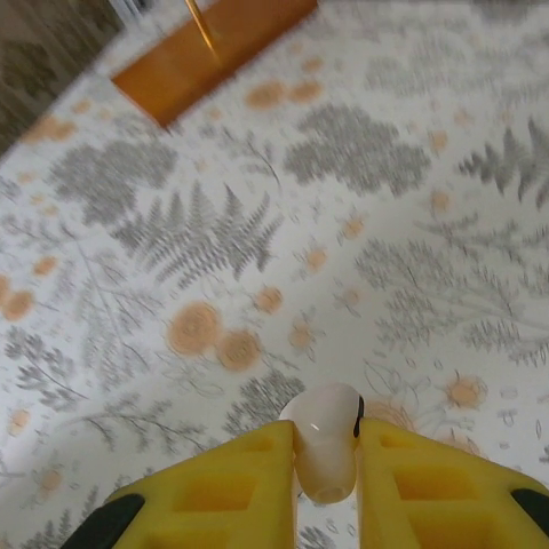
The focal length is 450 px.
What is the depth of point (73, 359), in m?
0.328
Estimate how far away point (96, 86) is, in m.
0.524
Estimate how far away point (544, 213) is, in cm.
28.5
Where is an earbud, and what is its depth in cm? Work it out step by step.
Position in the image: (325, 414)
Opposite edges: (315, 388), (346, 496)
Span in pixels = sqrt((346 - 315)^2 + (496 - 388)^2) = 112 px
Physical span ≈ 2.2 cm
Depth = focal length * physical span / span in pixels = 450 * 2.2 / 112 = 8.8 cm
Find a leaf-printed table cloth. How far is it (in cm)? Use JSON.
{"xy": [348, 220], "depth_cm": 32.5}
